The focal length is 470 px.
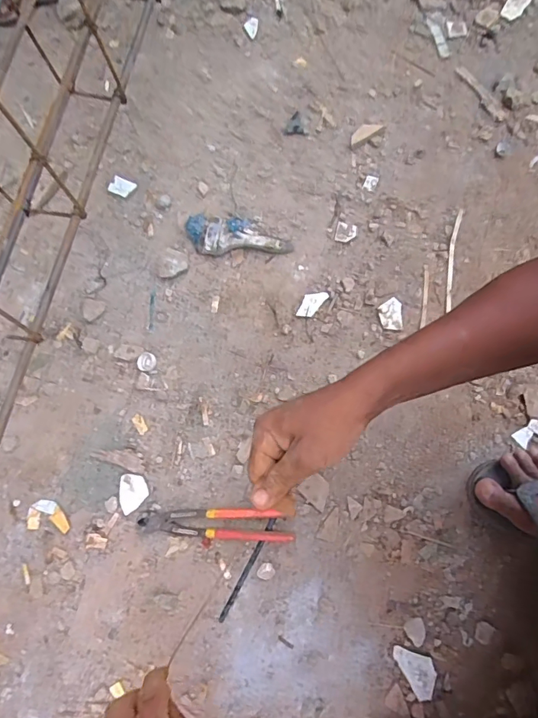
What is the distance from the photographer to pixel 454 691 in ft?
1.74

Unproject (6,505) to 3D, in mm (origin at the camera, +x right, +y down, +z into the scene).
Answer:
(-386, 220, 699)

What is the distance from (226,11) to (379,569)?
1000mm

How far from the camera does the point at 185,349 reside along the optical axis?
748mm

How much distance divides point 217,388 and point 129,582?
301mm

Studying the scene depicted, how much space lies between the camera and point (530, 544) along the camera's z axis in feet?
1.84

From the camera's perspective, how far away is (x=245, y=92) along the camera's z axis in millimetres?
875

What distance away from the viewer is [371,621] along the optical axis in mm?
574

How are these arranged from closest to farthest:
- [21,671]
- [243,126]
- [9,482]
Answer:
[21,671], [9,482], [243,126]

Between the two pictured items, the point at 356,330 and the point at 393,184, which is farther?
the point at 393,184

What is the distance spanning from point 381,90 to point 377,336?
43.5 centimetres

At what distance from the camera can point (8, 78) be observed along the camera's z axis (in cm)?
93.1

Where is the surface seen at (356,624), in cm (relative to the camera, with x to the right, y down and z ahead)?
(11.6, 35.1, 57.5)

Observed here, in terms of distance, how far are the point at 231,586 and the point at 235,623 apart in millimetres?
47

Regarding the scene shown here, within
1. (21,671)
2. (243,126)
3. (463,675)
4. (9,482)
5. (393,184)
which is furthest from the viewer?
(243,126)

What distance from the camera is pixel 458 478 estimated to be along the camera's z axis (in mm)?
606

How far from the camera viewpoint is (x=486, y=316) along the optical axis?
0.38 m

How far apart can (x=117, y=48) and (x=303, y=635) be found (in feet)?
3.39

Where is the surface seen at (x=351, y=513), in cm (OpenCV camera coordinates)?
(11.6, 21.7, 62.4)

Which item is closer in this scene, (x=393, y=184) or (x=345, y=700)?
(x=345, y=700)

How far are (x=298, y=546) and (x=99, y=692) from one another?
0.32 metres

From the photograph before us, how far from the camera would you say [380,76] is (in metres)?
0.84

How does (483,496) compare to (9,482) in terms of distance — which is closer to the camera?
(483,496)
